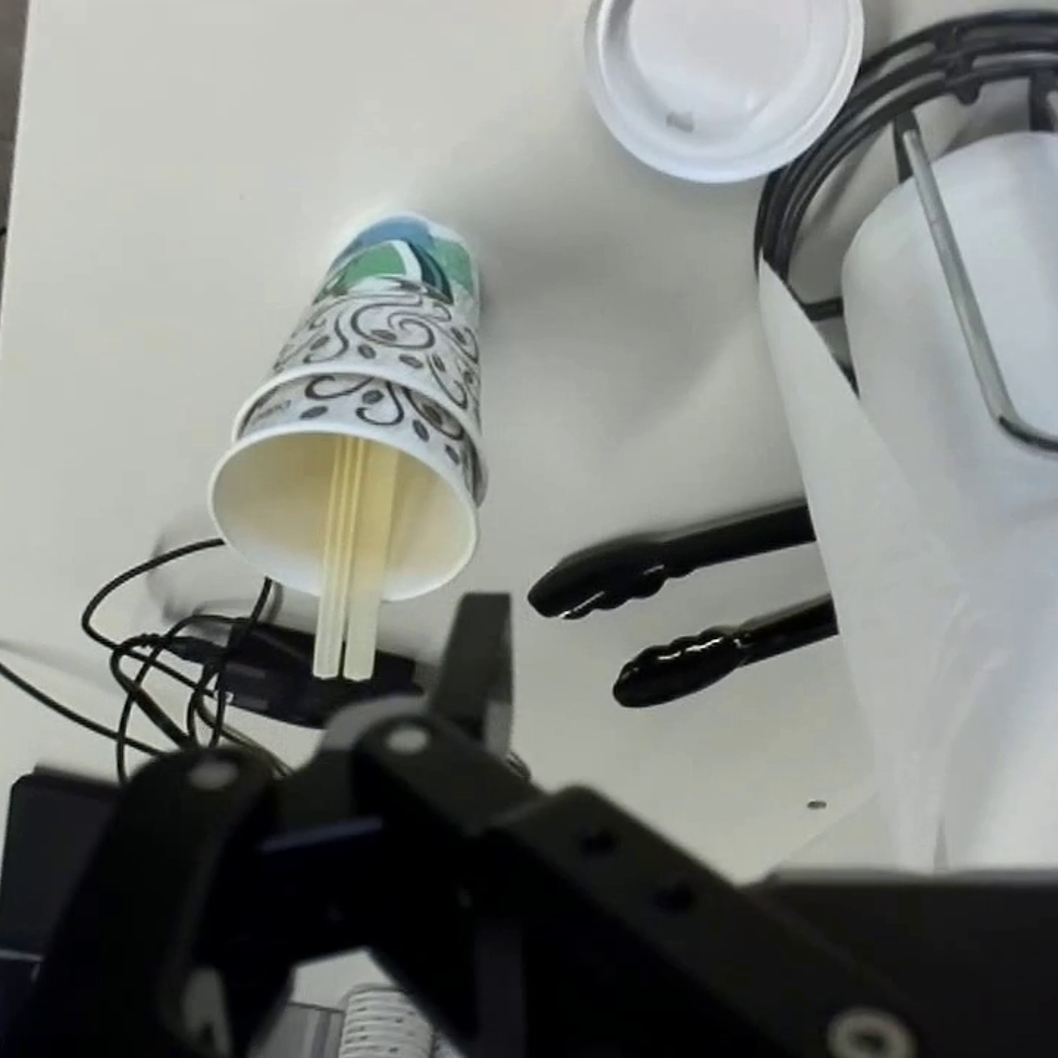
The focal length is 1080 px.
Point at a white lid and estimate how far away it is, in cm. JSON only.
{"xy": [719, 75], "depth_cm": 37.8}
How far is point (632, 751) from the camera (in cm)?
74.4
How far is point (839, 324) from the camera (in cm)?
43.5
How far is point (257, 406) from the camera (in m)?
0.356
